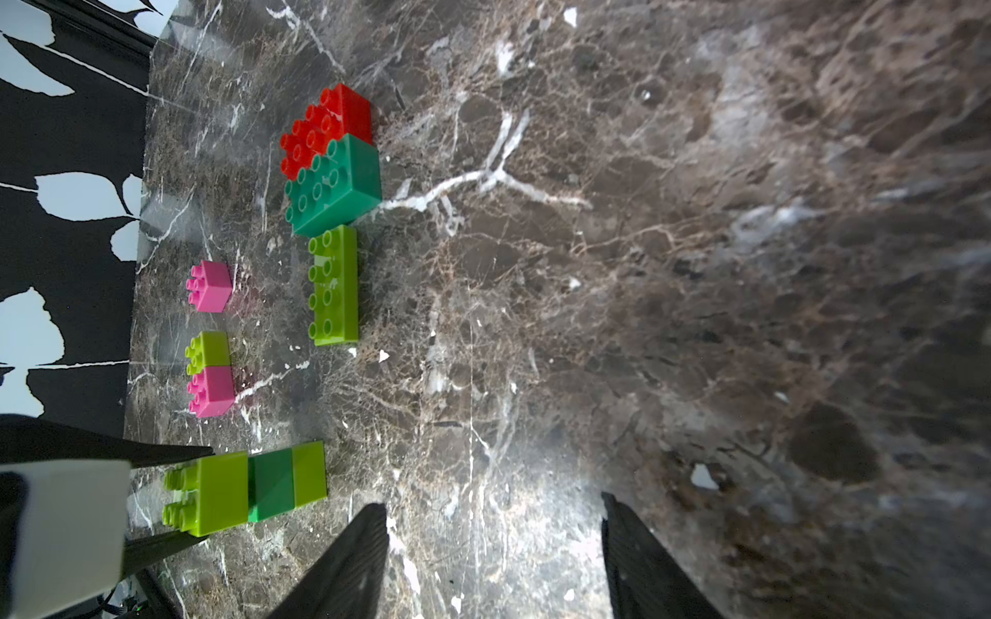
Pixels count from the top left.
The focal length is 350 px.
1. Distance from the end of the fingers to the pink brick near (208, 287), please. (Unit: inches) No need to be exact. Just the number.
13
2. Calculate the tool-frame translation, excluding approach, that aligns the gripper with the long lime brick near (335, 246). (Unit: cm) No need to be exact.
left: 9, then up: 3
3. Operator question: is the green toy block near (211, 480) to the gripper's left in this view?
yes
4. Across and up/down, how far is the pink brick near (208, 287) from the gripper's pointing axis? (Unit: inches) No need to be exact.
left: 10, then down: 1
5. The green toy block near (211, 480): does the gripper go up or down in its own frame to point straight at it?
down
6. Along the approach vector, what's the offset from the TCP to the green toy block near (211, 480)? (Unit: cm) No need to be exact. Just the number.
5
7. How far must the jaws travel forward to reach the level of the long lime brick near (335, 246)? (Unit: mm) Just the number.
136
